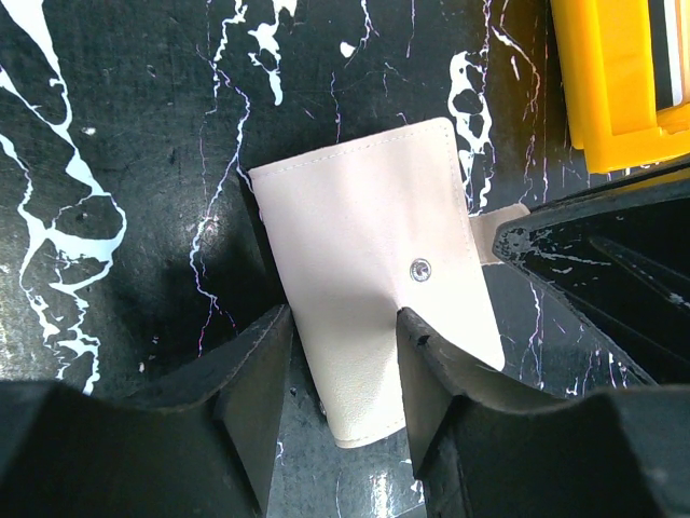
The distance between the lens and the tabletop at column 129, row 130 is 12.4 centimetres.
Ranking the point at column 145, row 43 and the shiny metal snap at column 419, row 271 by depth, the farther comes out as the shiny metal snap at column 419, row 271.
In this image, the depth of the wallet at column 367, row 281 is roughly 14.6 centimetres.
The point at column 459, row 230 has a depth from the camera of 15.6 centimetres.
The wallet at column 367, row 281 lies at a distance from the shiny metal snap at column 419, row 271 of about 2.1 centimetres.
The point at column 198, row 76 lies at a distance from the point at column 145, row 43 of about 1.7 centimetres.
